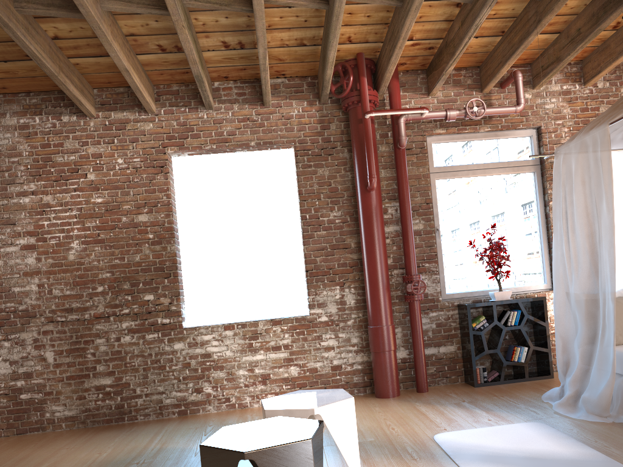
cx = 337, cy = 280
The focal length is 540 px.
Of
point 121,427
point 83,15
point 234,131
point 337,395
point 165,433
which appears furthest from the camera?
point 234,131

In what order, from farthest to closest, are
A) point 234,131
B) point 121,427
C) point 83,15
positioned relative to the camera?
point 234,131, point 121,427, point 83,15

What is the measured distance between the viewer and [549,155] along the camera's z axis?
14.7 ft

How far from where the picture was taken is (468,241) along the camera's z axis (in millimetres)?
5855

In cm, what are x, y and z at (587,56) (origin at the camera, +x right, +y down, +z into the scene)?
(269, -242, 581)

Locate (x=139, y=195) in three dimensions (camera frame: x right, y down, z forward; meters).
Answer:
(-2.02, -0.86, 5.43)

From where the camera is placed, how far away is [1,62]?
472 centimetres

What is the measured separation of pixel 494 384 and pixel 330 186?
2652 mm

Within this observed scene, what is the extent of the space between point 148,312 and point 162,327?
208 mm

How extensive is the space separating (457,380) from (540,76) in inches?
131

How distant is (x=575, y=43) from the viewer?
500cm

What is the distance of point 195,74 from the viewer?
186 inches

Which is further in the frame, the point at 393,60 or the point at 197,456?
the point at 393,60

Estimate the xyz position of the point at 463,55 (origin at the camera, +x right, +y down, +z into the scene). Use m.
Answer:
(1.27, -2.30, 5.49)

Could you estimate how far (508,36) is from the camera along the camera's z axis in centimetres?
504

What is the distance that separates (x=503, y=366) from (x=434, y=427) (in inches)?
64.3

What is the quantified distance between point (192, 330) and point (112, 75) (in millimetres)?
2595

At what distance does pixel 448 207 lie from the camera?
19.2 ft

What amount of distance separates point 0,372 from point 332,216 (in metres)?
3.62

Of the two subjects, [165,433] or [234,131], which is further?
[234,131]

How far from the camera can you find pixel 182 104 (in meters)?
5.50

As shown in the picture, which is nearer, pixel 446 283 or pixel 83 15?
pixel 83 15

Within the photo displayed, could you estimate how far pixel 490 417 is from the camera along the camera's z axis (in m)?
4.27
